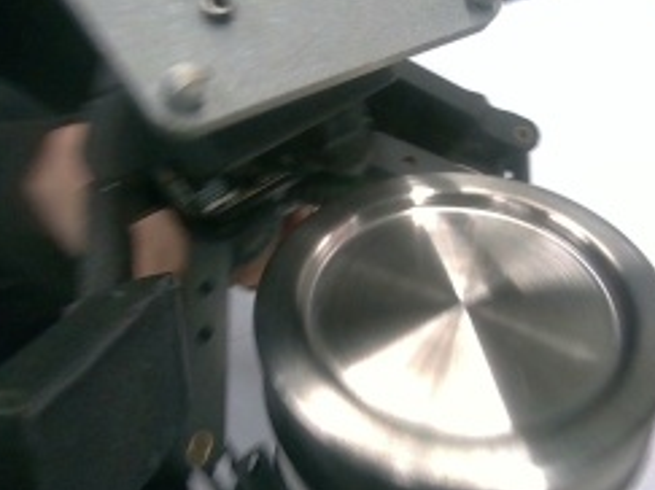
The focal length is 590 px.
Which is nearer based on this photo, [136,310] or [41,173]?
[136,310]

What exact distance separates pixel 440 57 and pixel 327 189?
1.221ft

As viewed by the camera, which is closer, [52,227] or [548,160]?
[52,227]

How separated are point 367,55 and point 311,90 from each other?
11mm

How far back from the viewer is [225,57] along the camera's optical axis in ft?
0.280

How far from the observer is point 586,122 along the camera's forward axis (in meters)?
0.392

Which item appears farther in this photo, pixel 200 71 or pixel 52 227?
pixel 52 227

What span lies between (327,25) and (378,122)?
6.2 centimetres

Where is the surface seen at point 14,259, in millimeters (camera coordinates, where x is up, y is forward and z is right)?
(-6, 223, -110)

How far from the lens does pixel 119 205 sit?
0.130 metres

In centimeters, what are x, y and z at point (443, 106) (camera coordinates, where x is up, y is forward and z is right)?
(3.4, 14.3, 2.9)

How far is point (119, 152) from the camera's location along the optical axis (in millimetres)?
130

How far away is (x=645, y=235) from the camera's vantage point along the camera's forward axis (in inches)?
12.47

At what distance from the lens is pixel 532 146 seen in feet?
0.481

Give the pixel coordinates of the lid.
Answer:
[462, 332]

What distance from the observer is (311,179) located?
13.6 cm

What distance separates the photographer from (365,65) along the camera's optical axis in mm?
92
